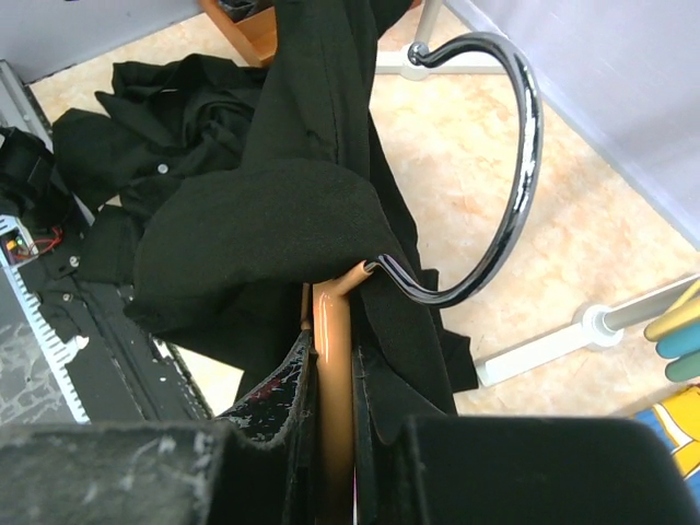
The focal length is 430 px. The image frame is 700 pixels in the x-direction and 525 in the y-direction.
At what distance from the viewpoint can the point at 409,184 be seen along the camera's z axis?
25.75 inches

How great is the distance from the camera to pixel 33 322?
1.770 feet

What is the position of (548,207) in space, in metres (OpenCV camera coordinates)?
(0.305, -0.090, 0.655)

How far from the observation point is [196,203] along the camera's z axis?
14.8cm

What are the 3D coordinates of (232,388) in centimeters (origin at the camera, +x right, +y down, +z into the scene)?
(-14.6, 15.3, 53.2)

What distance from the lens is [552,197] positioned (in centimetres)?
66.2

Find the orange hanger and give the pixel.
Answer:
(331, 349)

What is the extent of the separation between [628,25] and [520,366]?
50.6 cm

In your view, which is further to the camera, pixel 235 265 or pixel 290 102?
pixel 290 102

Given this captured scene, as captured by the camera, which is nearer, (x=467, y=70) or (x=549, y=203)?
(x=549, y=203)

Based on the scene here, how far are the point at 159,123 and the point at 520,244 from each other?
0.537 meters

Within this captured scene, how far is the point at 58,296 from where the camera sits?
0.550m

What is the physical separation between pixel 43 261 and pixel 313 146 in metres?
0.577

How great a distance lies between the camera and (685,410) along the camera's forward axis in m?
0.523

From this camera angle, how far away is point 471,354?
56.6cm

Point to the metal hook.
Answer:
(528, 143)

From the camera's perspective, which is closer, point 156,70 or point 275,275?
point 275,275

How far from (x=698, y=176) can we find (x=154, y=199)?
0.773m

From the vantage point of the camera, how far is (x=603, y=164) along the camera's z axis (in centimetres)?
69.1
